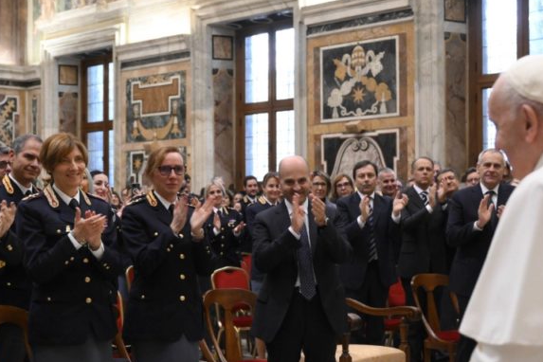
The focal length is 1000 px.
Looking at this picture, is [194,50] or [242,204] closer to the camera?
[242,204]

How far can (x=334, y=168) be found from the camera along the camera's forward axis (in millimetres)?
14925

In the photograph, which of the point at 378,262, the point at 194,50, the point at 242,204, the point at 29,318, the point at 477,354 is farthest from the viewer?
the point at 194,50

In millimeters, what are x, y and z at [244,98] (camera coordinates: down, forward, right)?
(-1446, 17546, -462)

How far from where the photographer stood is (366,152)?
14510 millimetres

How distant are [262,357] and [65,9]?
14385 millimetres

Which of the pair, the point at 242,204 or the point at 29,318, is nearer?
the point at 29,318

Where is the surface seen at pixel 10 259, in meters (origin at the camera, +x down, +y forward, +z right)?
(0.45, 5.78, -1.50)

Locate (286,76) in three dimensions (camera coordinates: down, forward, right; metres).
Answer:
(-1.74, 16.76, 0.25)

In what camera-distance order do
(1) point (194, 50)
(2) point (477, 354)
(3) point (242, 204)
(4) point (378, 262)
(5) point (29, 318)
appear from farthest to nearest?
(1) point (194, 50) → (3) point (242, 204) → (4) point (378, 262) → (5) point (29, 318) → (2) point (477, 354)

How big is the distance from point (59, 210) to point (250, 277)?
4.83m

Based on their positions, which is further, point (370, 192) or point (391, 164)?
point (391, 164)

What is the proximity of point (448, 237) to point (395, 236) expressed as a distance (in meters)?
1.92

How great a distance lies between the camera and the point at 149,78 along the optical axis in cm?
1826

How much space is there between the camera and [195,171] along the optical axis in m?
17.3

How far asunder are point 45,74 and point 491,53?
10176mm

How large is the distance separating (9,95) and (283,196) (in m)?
16.3

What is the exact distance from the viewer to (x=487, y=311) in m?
2.50

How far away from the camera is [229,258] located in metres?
11.5

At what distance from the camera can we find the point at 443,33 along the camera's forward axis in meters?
13.8

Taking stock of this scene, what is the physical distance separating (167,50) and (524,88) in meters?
15.5

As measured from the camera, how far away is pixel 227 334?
22.0 feet

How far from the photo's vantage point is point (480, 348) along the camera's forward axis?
8.25ft
